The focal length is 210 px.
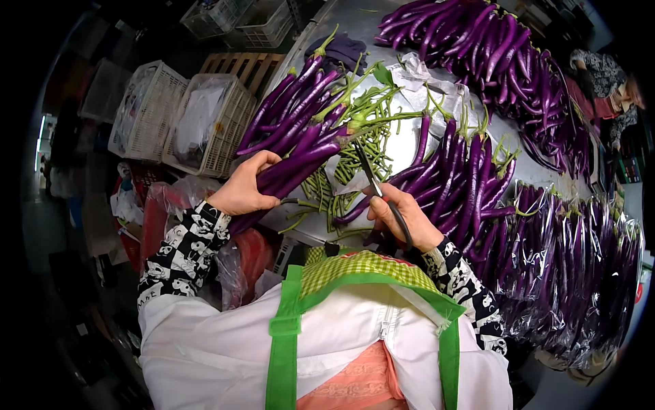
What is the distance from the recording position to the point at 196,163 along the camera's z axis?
1.010 m

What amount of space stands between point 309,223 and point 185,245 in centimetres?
31.1

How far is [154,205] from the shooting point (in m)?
0.478

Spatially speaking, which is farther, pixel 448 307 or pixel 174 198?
pixel 174 198

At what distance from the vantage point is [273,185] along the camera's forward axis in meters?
0.342

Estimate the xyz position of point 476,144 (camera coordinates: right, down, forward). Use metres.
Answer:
(0.306, -0.134, 0.381)

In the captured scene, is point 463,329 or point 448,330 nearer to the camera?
point 448,330

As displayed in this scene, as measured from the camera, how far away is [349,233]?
1.707 ft

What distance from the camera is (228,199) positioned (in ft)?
0.953

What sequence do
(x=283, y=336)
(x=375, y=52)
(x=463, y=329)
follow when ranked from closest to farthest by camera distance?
(x=283, y=336) < (x=463, y=329) < (x=375, y=52)

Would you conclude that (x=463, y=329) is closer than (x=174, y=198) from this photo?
Yes

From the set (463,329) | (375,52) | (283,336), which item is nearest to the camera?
(283,336)

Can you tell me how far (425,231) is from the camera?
0.968ft

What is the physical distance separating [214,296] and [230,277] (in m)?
0.482

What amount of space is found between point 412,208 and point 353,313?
0.590 ft

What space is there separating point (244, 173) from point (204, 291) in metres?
0.769

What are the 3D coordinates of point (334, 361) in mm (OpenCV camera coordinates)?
(-4, 133, 143)

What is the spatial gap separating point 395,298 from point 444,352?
0.301 ft

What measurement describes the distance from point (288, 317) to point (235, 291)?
35.5cm

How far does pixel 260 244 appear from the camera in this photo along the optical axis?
0.556 meters

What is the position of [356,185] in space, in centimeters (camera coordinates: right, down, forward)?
(4.0, -4.7, 50.1)

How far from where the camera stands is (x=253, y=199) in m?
0.307

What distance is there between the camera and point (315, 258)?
0.498m
